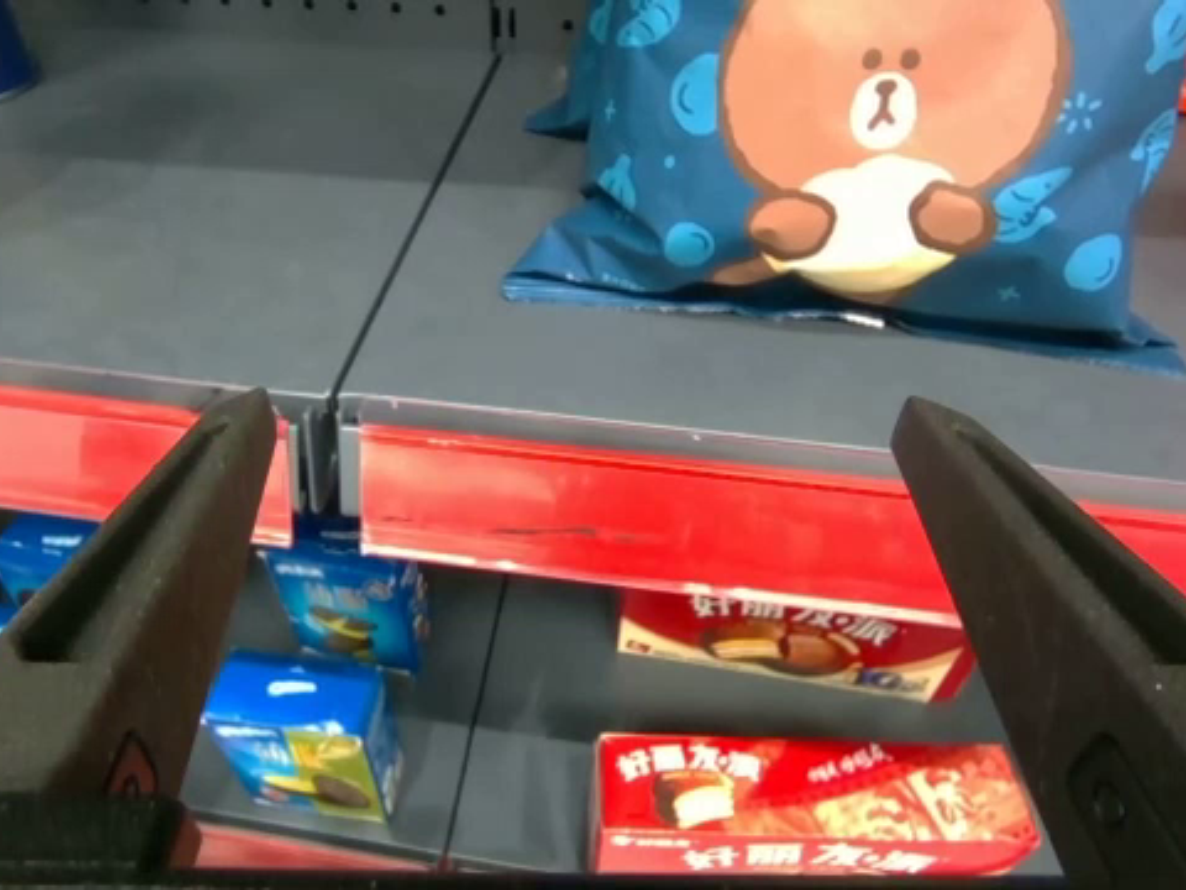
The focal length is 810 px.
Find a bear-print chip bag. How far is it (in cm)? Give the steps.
Pixel: (873, 161)
Opposite edges: (588, 166), (1146, 185)
Size in pixels = √((1146 − 588)² + (185 − 166)²) = 558 px
Actual size ≈ 15.5 cm
Depth = focal length × actual size ÷ size in pixels = 810 × 15.5 ÷ 558 = 22.5 cm
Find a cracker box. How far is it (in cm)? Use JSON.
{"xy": [297, 718], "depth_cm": 48.6}
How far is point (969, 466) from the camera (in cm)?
10.6
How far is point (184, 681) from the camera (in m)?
0.09
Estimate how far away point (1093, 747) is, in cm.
8.0
